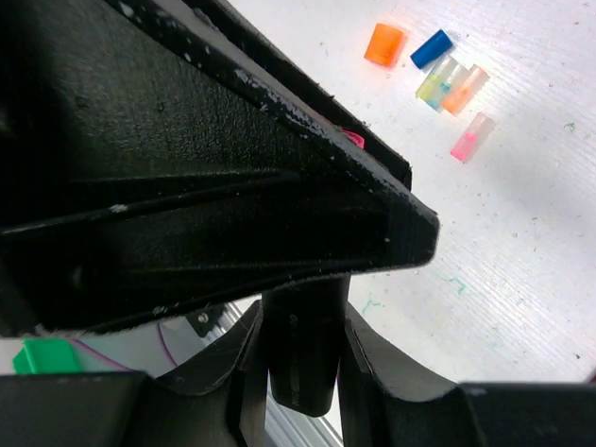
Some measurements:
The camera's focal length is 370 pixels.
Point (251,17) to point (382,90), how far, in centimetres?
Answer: ~19.4 cm.
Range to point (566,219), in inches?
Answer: ~10.5 in.
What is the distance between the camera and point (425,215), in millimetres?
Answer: ~77 mm.
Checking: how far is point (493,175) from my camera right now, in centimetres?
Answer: ~29.3 cm.
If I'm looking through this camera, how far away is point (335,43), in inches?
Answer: ~14.5 in.
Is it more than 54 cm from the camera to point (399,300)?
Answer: Nope.
